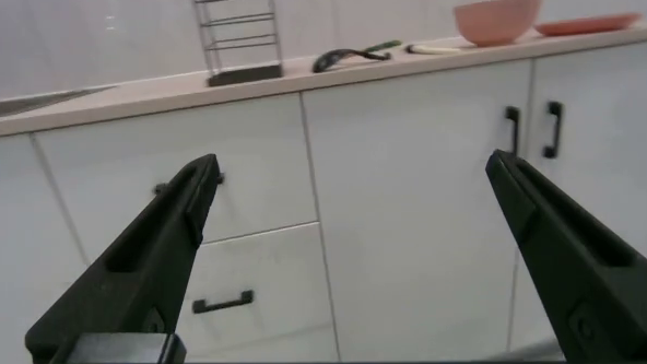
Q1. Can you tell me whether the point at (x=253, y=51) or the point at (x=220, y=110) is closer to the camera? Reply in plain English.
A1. The point at (x=220, y=110), by the look of it.

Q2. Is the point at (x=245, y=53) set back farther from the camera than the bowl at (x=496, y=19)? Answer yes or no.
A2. yes

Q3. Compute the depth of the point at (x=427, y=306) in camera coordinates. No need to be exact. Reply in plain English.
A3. 29 inches from the camera.

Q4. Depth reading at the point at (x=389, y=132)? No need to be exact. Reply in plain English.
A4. Around 23 inches.

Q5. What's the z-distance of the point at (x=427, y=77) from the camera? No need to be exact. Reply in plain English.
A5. Roughly 22 inches.

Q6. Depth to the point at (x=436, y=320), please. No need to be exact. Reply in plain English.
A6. That's 29 inches.

